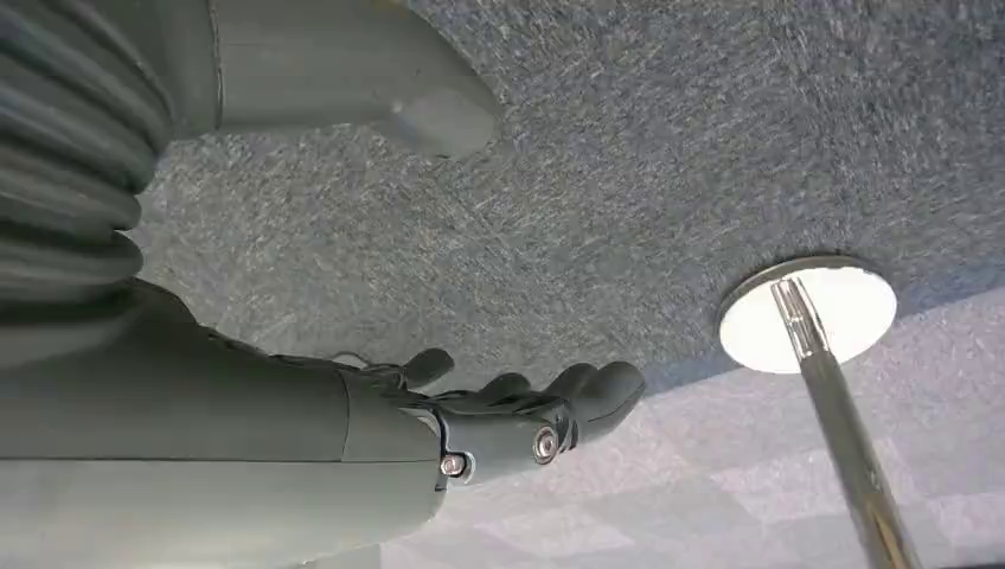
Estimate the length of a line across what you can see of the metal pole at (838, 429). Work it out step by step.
Physical size: about 5.9 cm
Edge pixels: (824, 436), (860, 421)
Size in the image = sqrt((860 - 824)^2 + (436 - 421)^2) = 39 px
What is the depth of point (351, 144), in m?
0.831
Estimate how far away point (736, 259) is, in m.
0.942
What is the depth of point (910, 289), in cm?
97.9
